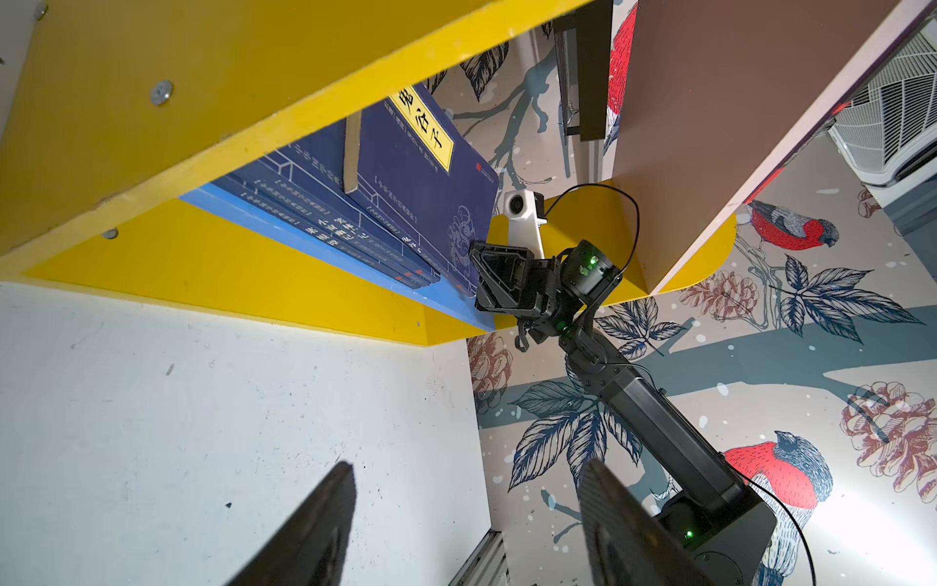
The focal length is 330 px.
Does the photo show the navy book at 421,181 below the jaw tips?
No.

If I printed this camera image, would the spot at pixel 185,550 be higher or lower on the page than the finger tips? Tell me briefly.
In the camera image, the spot at pixel 185,550 appears lower than the finger tips.

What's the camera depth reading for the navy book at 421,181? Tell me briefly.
Roughly 26.0 centimeters.

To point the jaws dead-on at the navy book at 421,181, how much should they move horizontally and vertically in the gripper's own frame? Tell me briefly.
Shift it 3.3 centimeters to the left and 4.0 centimeters up.

